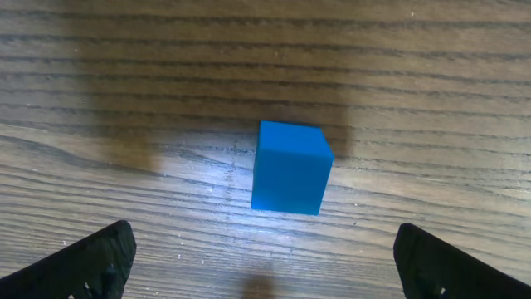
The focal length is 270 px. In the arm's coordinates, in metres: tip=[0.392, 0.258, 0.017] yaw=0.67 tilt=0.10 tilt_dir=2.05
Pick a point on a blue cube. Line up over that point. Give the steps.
Blue cube: pixel (289, 166)
Going straight down, the gripper lands at: (264, 189)
Gap right in the image ≈ 0.008 m
Gap up in the image ≈ 0.025 m
Image right, in the arm's axes = (cos(yaw), sin(yaw)) = (cos(0.67), sin(0.67)) = (0.784, 0.621)
Image up, in the arm's axes = (-sin(yaw), cos(yaw)) = (-0.621, 0.784)
Move = gap right × image right + gap up × image up = 0.008 × (0.784, 0.621) + 0.025 × (-0.621, 0.784) = (-0.009, 0.025) m
Target = tip + move = (0.392, 0.258) + (-0.009, 0.025) = (0.383, 0.283) m
Length of the move = √((-0.009)² + 0.025²) = 0.027 m
Lined up already (within 0.02 m)? 0.027 ≥ 0.02, so no
